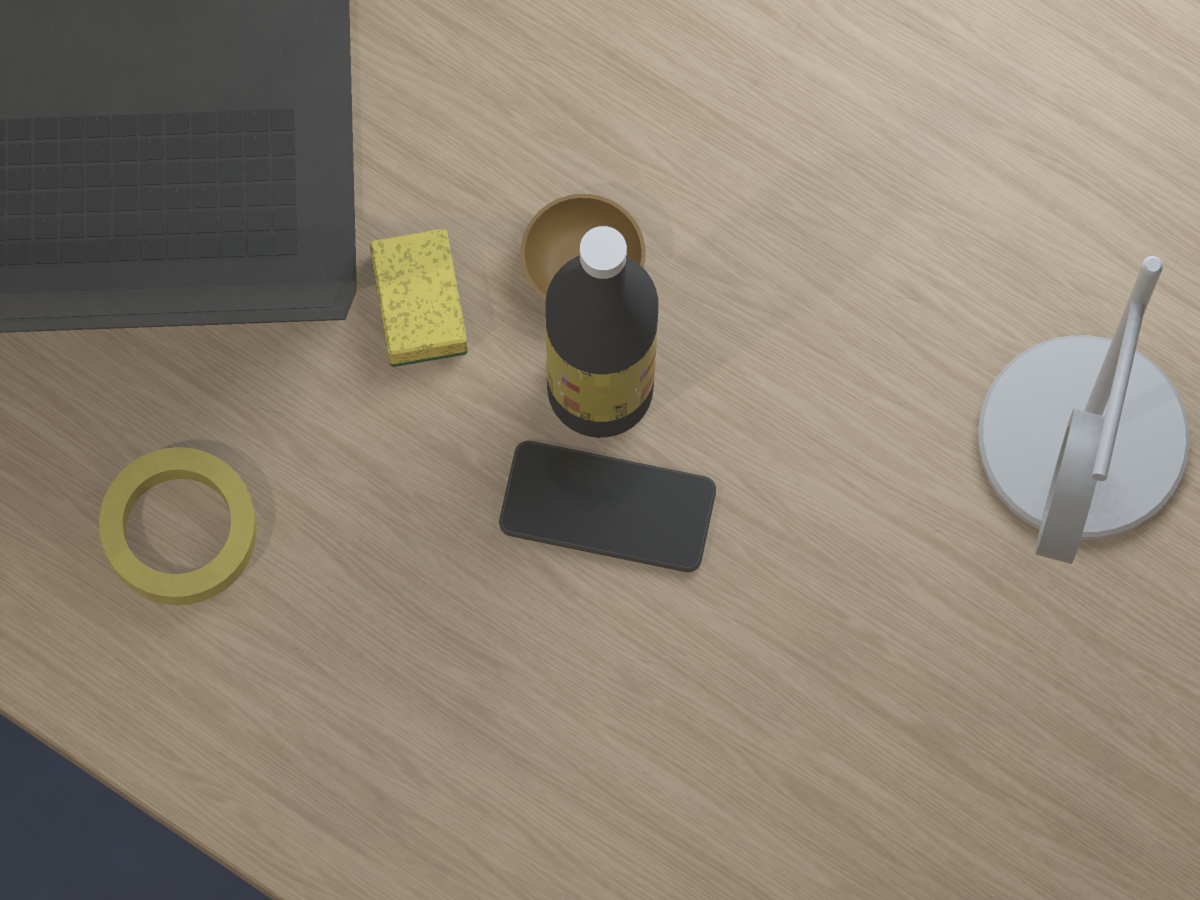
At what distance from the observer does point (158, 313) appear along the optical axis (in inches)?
111.23

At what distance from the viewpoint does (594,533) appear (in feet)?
9.780

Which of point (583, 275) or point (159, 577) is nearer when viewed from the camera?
point (583, 275)

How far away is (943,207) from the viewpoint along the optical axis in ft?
10.039

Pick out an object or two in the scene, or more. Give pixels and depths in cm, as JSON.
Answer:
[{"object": "sponge", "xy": [418, 297], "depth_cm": 300.4}, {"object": "bottle", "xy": [601, 338], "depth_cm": 281.5}]

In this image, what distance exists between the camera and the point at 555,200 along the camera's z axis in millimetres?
3031

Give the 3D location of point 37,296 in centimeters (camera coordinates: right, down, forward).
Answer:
(-39.6, -10.8, 298.4)

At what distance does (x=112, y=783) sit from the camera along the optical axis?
2938mm

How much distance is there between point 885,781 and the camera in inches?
115.77

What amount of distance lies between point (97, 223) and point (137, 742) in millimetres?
379

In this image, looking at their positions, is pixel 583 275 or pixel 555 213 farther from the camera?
pixel 555 213

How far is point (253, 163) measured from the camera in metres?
3.052

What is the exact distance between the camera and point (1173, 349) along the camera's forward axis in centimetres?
303.1

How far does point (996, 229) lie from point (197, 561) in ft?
2.036

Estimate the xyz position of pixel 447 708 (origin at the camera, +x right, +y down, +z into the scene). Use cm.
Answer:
(-10.6, 18.0, 295.3)

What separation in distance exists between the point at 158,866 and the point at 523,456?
847 mm

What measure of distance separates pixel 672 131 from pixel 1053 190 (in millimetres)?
279

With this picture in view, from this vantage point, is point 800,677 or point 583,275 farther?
point 800,677
